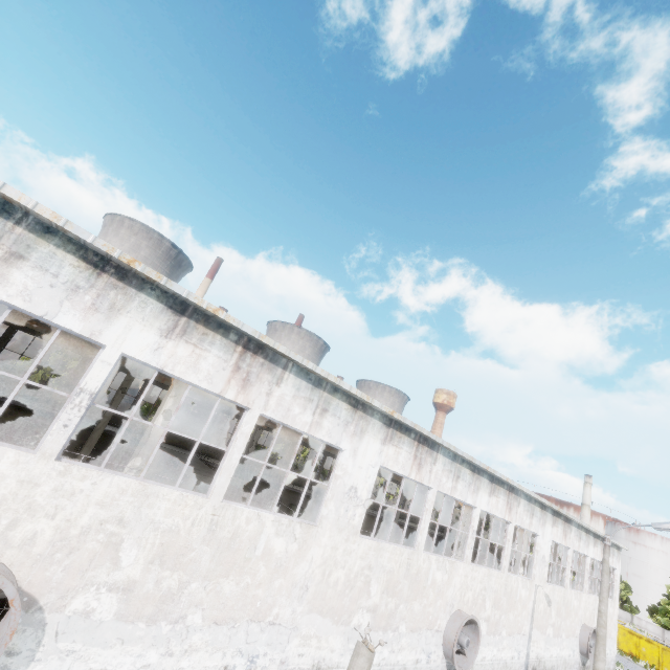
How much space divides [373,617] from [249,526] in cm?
685

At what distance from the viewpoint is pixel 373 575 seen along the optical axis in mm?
12656

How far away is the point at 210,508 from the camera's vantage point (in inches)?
363

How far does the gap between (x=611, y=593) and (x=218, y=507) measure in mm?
40486

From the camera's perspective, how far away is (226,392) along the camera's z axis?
9.68 m

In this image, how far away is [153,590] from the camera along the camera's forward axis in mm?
8258

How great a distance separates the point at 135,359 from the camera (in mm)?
8469

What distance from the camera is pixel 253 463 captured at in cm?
2912

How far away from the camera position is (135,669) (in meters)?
7.94

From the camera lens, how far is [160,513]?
8.46 m

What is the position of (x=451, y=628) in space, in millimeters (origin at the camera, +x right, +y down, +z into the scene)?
(5191, 13059, 14898)

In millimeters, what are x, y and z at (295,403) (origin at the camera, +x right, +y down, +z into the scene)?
(-1296, 2264, 11062)

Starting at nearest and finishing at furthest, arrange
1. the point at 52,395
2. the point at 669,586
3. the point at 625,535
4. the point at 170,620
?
the point at 170,620, the point at 52,395, the point at 669,586, the point at 625,535

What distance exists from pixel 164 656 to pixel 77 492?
480 centimetres

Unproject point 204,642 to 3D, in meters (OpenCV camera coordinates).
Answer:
(-3.46, 8.16, 8.90)

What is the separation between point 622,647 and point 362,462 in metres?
50.4

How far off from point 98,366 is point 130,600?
560 cm

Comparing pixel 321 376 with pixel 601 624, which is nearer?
pixel 321 376

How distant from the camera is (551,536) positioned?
2248cm

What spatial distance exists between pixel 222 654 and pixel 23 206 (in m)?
12.1

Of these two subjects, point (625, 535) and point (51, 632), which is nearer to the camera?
point (51, 632)

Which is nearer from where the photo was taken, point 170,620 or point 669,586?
point 170,620

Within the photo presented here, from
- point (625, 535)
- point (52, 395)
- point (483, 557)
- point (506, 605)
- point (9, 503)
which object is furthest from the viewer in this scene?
point (625, 535)
